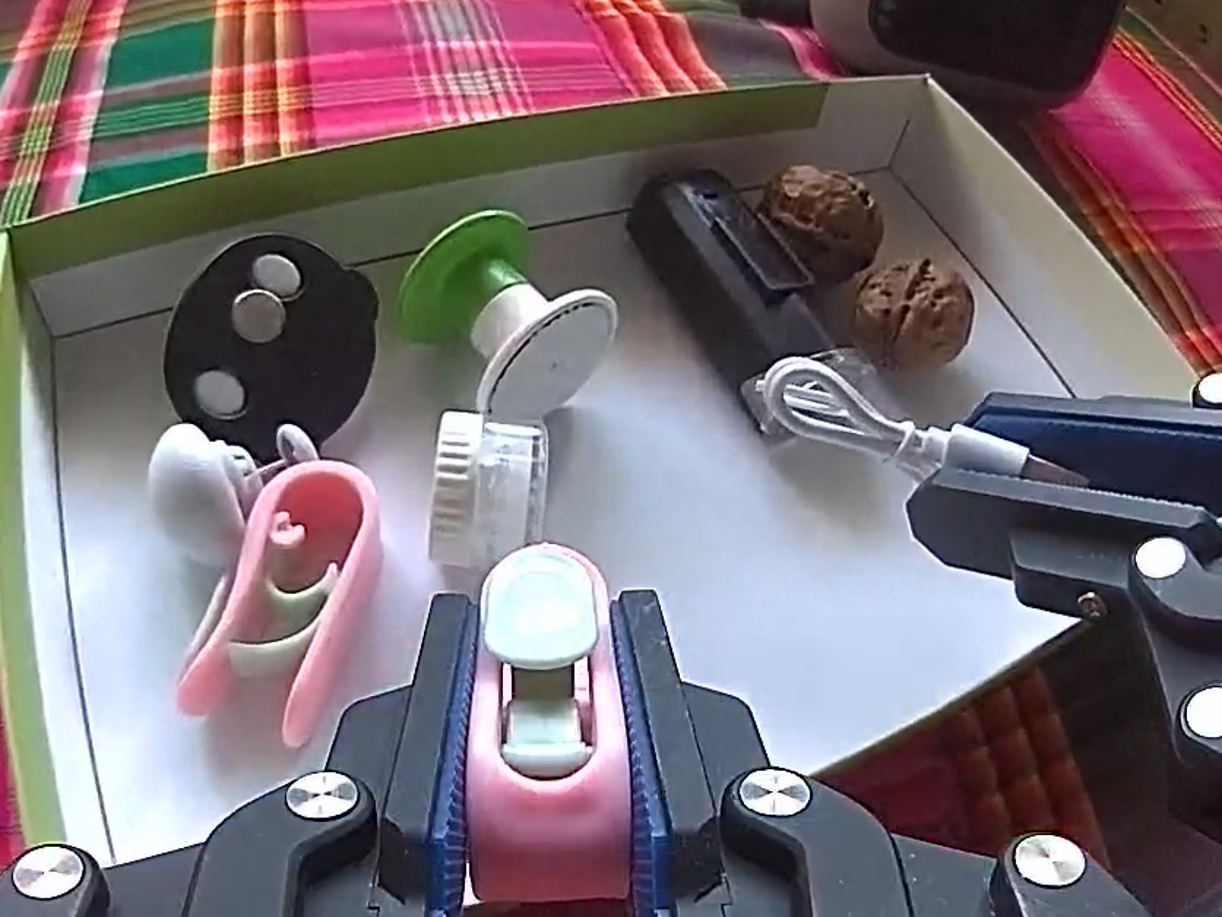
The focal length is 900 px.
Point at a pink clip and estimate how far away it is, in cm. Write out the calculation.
Pixel: (307, 555)
Endpoints: (232, 574), (355, 627)
Size in pixels = √((355 - 232)² + (627 - 574)²) = 134 px
Real size ≈ 2.2 cm
Distance = focal length × real size / size in pixels = 900 × 2.2 / 134 = 14.8 cm
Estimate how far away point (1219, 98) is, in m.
0.355
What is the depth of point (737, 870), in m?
0.072
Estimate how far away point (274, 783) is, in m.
0.135
